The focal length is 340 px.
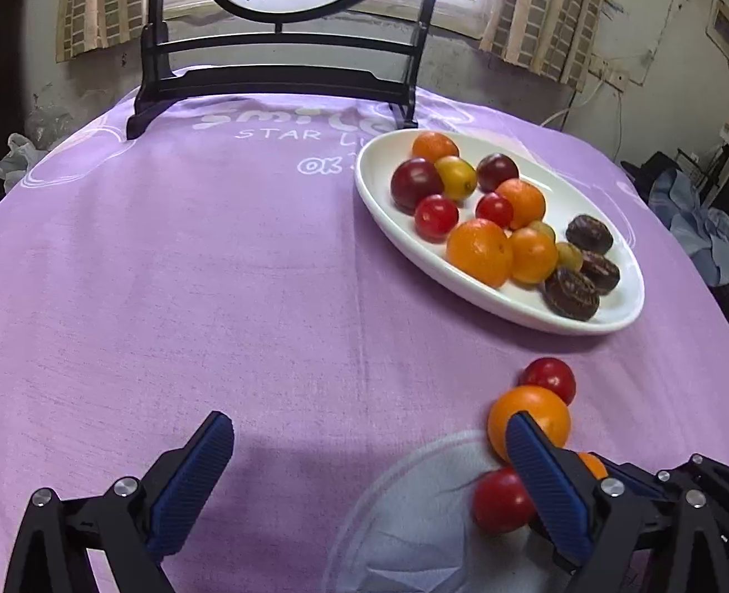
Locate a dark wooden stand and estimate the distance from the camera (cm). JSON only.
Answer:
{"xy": [274, 83], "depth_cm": 36.5}

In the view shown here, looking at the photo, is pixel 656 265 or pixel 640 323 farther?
pixel 656 265

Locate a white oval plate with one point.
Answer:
[619, 311]

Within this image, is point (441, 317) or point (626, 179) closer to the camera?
point (441, 317)

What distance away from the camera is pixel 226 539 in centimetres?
10.1

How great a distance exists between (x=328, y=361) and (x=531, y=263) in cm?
13.9

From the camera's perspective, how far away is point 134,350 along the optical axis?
14.7 centimetres

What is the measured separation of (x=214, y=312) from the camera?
17.2cm

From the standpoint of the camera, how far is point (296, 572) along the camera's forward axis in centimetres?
9.8

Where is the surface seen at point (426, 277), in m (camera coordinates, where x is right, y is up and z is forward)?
(0.039, 0.012, 0.212)

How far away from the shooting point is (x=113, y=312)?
158 millimetres

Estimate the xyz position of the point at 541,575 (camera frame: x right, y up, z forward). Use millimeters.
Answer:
(82, -126, 101)

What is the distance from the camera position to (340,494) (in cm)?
12.3

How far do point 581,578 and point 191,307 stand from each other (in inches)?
7.69

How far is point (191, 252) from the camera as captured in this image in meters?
0.198

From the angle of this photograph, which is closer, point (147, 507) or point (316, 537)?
point (147, 507)

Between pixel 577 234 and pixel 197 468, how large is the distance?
12.60 inches

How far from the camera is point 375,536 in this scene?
0.113 meters

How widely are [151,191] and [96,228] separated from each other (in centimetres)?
5.7

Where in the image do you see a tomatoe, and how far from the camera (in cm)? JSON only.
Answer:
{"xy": [502, 501], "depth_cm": 11.0}
